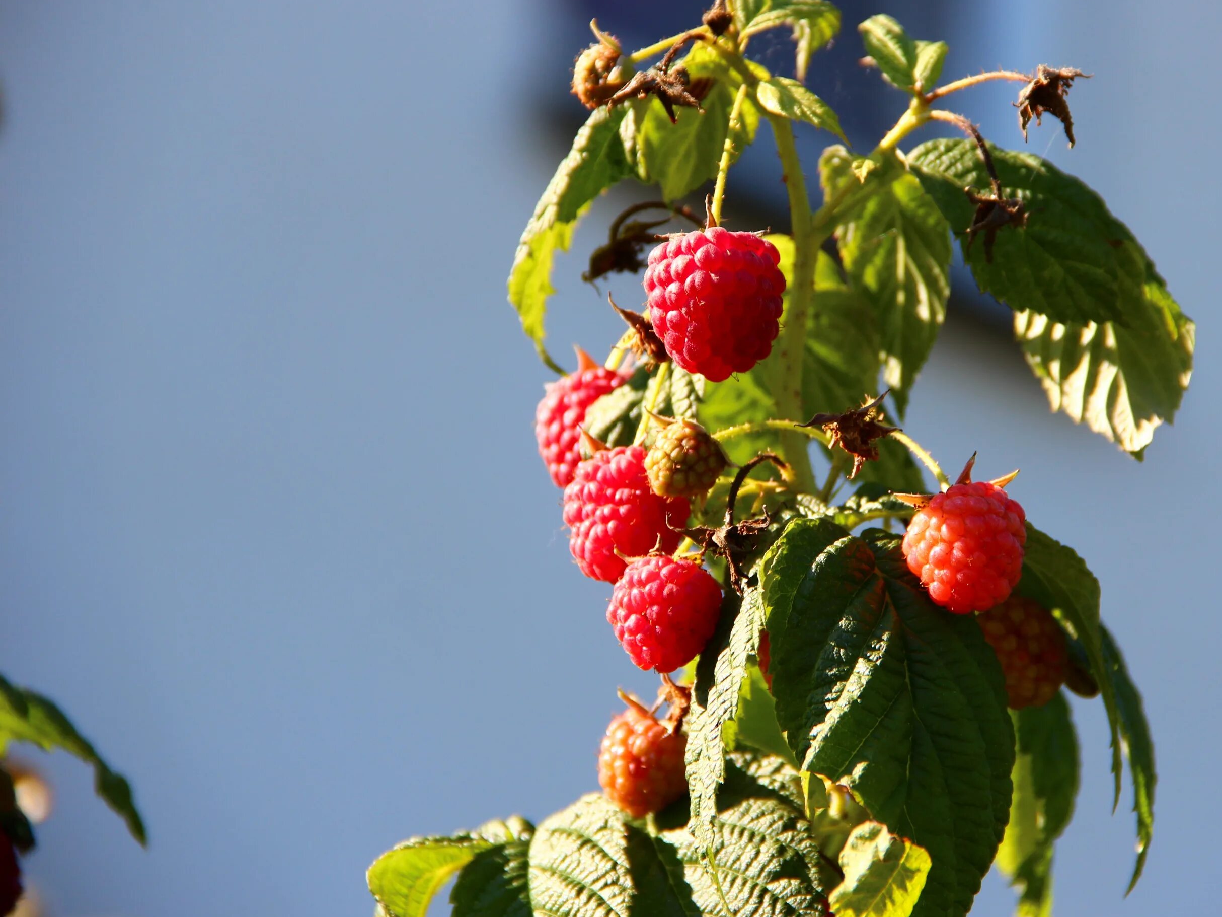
<question>Which of the two, the pink raspberry seen at x=716, y=299 or the berry stalk seen at x=794, y=299, is further from the camera?
(A) the berry stalk
(B) the pink raspberry</question>
<answer>A</answer>
<question>Give me the depth of the green leaf seen at x=1074, y=293.
(A) 25.2 centimetres
(B) 49.5 centimetres</question>
<answer>A</answer>
<question>How far back from the lens is pixel x=578, y=395?
(A) 56.8 centimetres
(B) 120.3 centimetres
(C) 26.8 centimetres
(D) 12.7 centimetres</question>
<answer>C</answer>
<question>Would pixel x=1078, y=211 be more than 20 centimetres from the camera in this shot?
(A) Yes
(B) No</question>
<answer>A</answer>
<question>Say the depth of pixel x=1108, y=395.
(A) 9.6 centimetres
(B) 16.1 centimetres
(C) 27.0 centimetres
(D) 5.7 centimetres</question>
<answer>C</answer>
<question>Estimate depth: pixel x=997, y=519.
(A) 51.2 centimetres
(B) 22.4 centimetres
(C) 33.9 centimetres</question>
<answer>B</answer>
